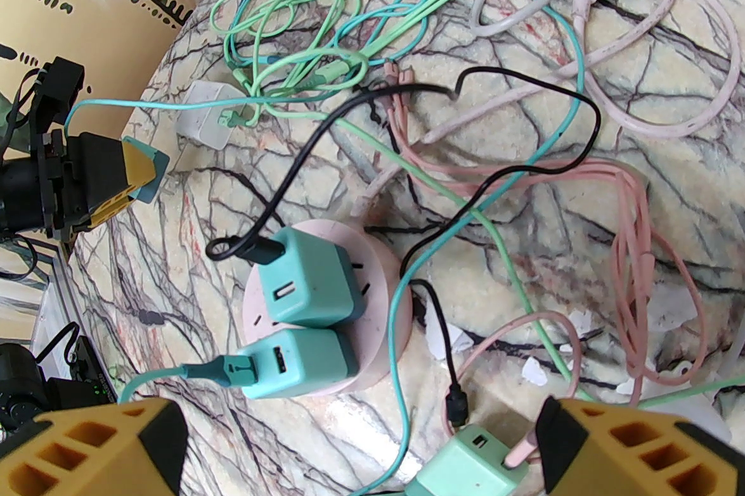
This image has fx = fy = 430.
Best lateral move for the gripper to clear the light green plug at <469, 469>: left.
Sliding the light green plug at <469, 469> over to the socket at <383, 317> would move it in the image in this vertical direction: up.
